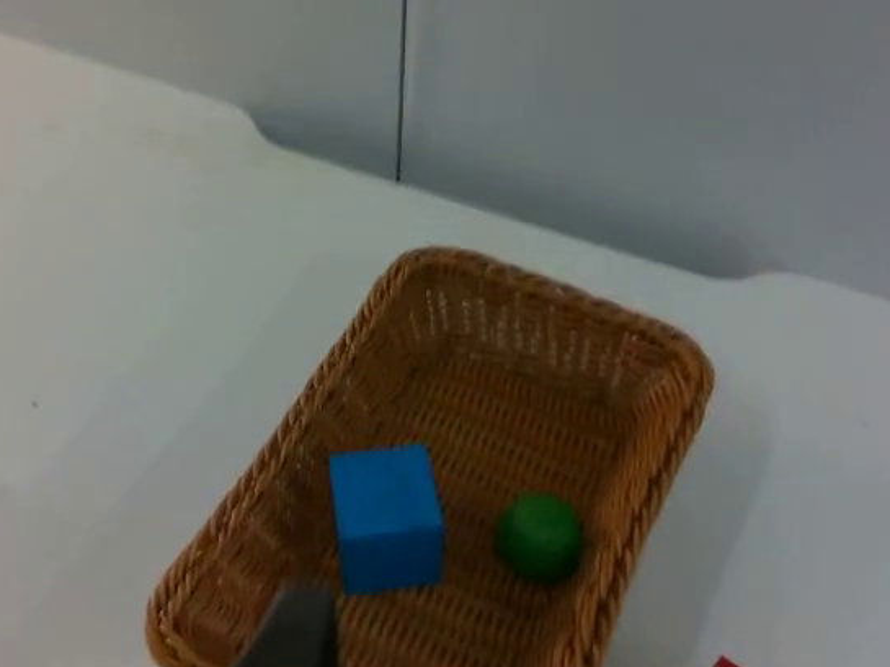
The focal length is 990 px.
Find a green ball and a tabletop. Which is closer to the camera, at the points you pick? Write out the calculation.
Green ball: at (539, 537), depth ≈ 48.7 cm
Tabletop: at (57, 286), depth ≈ 65.1 cm
Depths: 48.7 < 65.1
Answer: green ball
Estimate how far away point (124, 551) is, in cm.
53.1
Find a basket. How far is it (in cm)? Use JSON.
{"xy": [489, 435], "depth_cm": 56.9}
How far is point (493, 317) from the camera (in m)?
0.585
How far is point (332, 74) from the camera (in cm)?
71.1
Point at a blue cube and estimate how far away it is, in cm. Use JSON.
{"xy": [386, 517], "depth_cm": 46.6}
